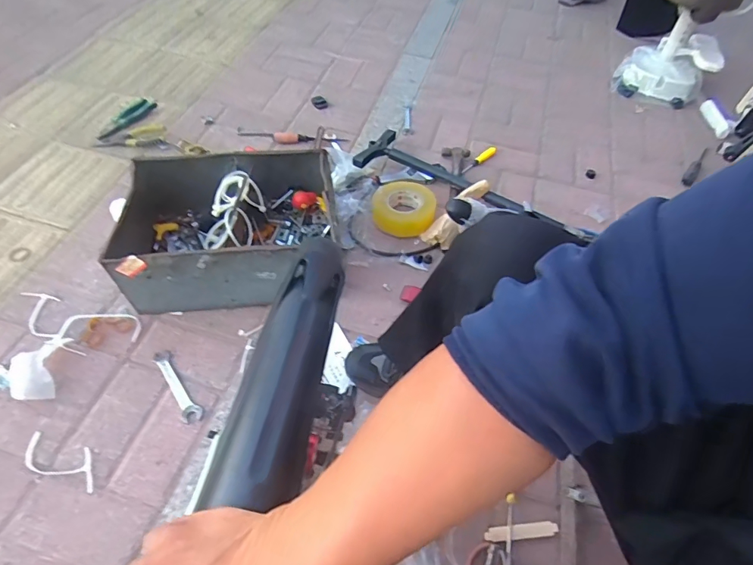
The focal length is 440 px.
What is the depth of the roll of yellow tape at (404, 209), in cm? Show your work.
Edges: (371, 209), (436, 209)
Real span parallel to the image plane ≈ 15.8 cm
Span in the image = 436 − 371 = 65 px
Distance = focal length × real span ÷ span in the image = 440 × 15.8 ÷ 65 = 107.0 cm
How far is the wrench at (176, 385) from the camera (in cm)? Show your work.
Edges: (162, 352), (197, 421)
Real span parallel to the image plane ≈ 14.0 cm
Span in the image = √((197 − 162)² + (421 − 352)²) = 77 px
Distance = focal length × real span ÷ span in the image = 440 × 14.0 ÷ 77 = 80.0 cm
